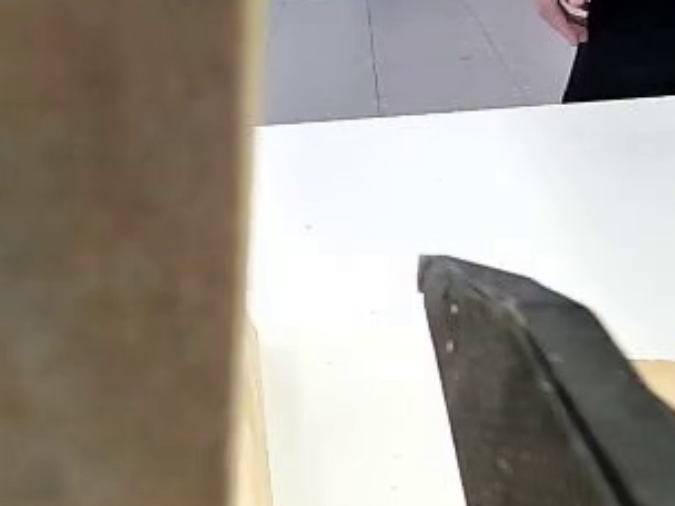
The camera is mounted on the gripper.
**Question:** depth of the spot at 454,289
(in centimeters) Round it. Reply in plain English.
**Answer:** Its depth is about 9 cm.

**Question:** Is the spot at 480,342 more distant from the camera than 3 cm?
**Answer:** Yes

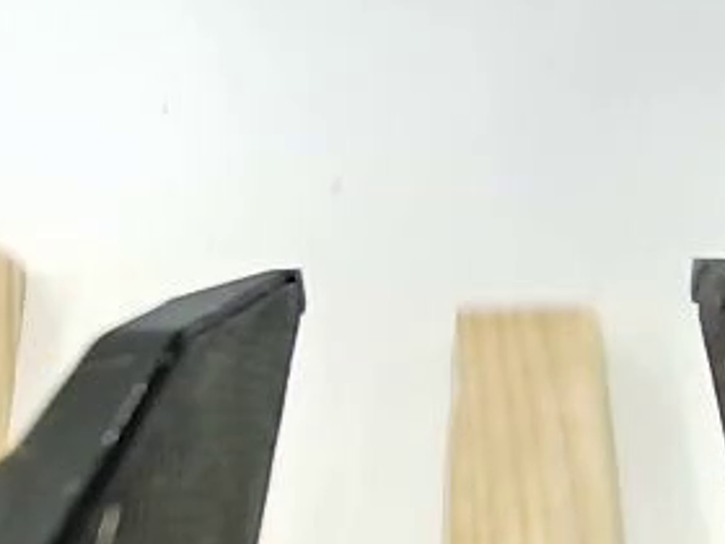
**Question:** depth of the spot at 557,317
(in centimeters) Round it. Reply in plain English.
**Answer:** Its depth is about 19 cm.

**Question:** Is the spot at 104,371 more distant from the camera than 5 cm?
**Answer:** Yes

